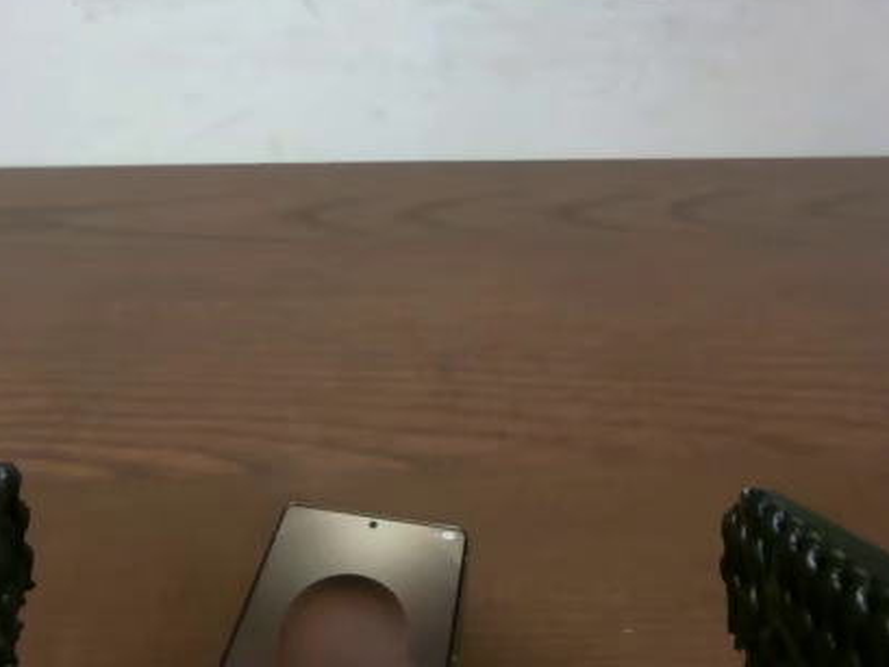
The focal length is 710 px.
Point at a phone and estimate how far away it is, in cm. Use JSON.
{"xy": [353, 605], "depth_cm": 25.1}
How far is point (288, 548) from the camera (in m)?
0.270
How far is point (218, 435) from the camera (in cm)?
33.5
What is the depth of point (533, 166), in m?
0.617
